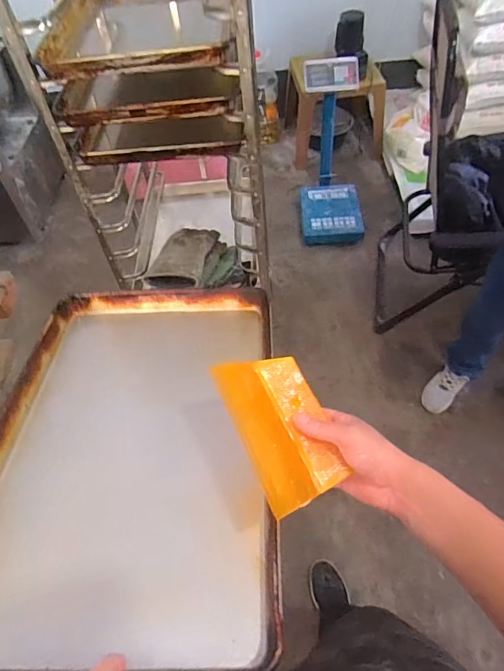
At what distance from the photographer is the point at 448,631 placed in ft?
4.206

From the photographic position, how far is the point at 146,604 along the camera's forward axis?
21.18 inches

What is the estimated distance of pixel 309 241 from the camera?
7.809 ft

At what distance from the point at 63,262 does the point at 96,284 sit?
8.81 inches

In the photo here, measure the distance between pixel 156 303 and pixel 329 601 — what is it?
103.8 cm

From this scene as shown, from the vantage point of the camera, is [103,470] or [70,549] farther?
[103,470]

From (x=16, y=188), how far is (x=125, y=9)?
1342 millimetres

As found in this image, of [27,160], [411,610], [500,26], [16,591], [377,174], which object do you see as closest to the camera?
[16,591]

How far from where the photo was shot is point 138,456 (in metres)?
0.673

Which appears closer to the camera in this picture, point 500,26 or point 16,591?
point 16,591

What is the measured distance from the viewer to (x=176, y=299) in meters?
0.865

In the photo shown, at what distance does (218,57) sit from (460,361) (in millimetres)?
1316

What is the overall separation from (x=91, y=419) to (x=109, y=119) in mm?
640

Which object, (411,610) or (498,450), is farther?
(498,450)

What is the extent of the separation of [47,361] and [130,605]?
1.379ft

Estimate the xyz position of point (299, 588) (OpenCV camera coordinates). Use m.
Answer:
(0.142, 0.766, 1.354)

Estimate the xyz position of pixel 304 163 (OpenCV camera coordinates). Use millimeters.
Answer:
(325, -1062, 2756)

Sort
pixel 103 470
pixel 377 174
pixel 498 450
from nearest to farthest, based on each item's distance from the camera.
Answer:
1. pixel 103 470
2. pixel 498 450
3. pixel 377 174

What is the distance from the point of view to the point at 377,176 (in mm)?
2684

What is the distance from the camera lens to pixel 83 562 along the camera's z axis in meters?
0.579

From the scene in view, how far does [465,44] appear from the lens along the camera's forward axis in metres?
2.133

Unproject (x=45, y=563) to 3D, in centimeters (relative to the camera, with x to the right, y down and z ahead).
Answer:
(-26.5, 29.3, 57.2)

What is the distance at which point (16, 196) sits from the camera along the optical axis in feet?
7.619
